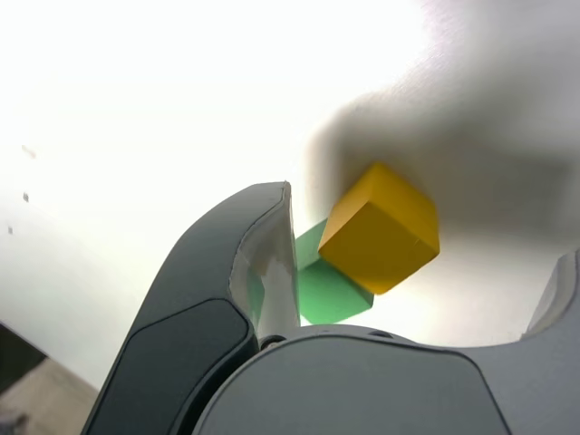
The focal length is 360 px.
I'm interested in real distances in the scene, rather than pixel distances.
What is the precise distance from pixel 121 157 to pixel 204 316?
0.608 ft

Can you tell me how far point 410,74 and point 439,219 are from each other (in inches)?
3.01

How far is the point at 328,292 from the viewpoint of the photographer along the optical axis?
0.184 m

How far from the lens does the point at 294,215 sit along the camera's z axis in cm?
21.2

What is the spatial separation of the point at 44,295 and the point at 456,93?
40.9 cm

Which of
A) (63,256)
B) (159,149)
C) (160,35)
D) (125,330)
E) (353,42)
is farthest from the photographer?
(125,330)

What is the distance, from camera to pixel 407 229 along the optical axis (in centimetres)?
14.9

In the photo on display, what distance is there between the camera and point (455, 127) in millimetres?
158

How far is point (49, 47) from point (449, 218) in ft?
0.776

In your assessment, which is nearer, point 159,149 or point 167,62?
point 167,62

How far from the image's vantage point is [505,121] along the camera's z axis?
151mm

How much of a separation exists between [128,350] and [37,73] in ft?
0.693

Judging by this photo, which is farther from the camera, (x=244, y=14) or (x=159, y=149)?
(x=159, y=149)

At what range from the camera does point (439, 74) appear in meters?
0.148

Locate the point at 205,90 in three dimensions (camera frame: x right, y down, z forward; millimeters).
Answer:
(-42, -66, 182)

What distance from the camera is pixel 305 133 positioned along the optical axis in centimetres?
18.0

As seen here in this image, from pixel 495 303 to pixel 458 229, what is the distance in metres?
0.058

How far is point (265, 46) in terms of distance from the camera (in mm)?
161

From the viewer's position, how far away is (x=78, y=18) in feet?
0.589

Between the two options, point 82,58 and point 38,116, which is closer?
point 82,58

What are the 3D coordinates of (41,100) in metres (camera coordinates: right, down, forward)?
(-0.152, -0.073, 0.217)

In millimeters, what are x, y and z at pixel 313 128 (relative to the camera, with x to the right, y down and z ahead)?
(13, -45, 177)

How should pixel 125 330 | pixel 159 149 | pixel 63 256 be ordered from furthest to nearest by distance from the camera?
pixel 125 330, pixel 63 256, pixel 159 149
